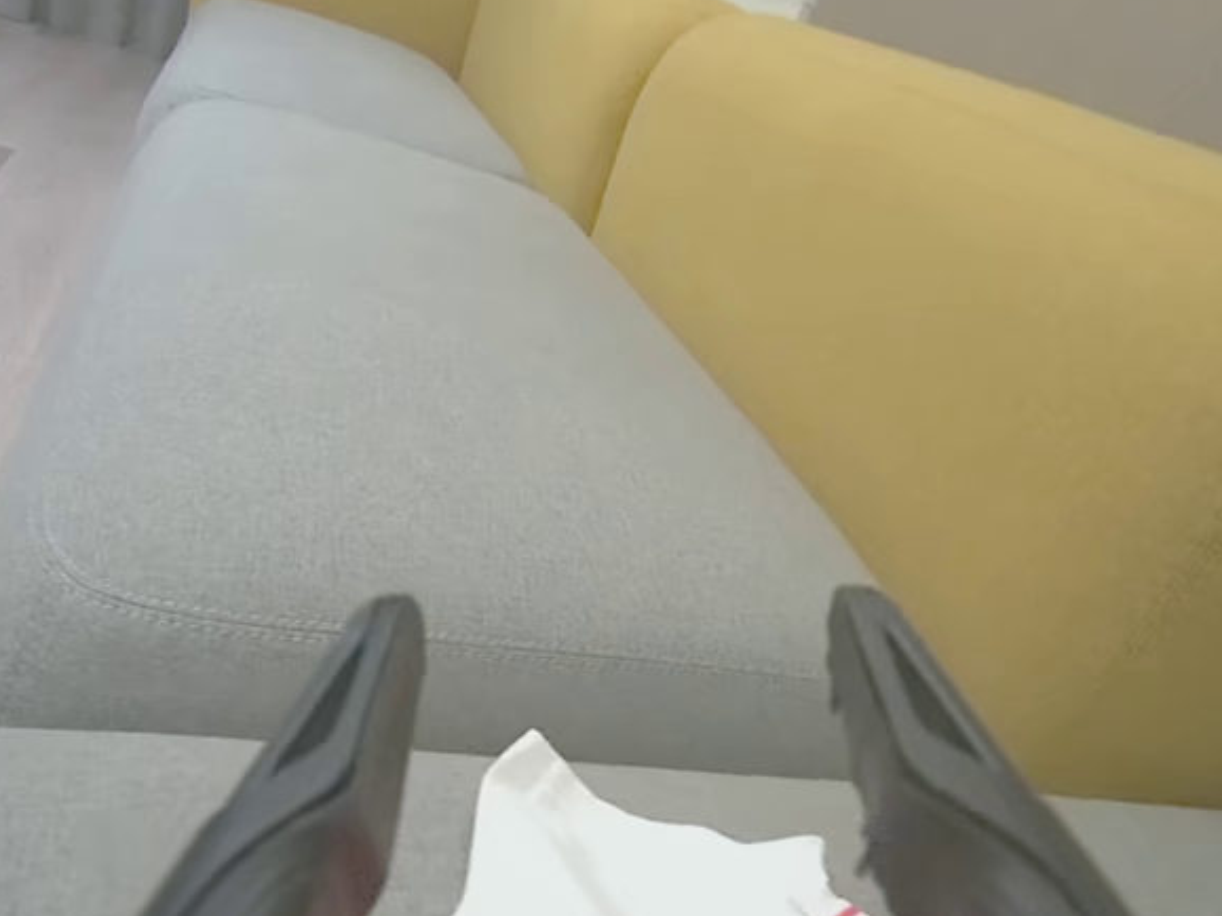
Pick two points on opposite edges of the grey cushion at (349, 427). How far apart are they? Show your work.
Real size ≈ 52.8 cm
Endpoints: (30, 407), (774, 454)
Apparent size = √((774 − 30)² + (454 − 407)²) = 745 px
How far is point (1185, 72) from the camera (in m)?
1.006
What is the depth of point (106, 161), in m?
2.080
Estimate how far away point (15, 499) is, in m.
0.507
